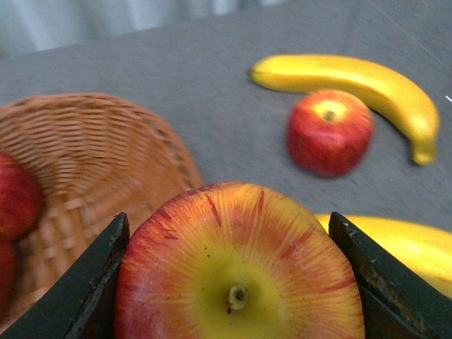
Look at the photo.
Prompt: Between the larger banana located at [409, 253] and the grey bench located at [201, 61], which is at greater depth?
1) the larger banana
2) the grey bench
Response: 2

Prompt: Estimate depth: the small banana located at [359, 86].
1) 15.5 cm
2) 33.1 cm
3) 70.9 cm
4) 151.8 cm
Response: 2

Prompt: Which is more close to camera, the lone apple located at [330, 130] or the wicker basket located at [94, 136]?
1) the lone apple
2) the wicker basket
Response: 1

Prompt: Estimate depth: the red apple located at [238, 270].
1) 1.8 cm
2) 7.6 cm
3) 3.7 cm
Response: 2

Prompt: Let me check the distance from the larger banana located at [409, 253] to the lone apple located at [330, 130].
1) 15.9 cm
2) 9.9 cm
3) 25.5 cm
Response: 2

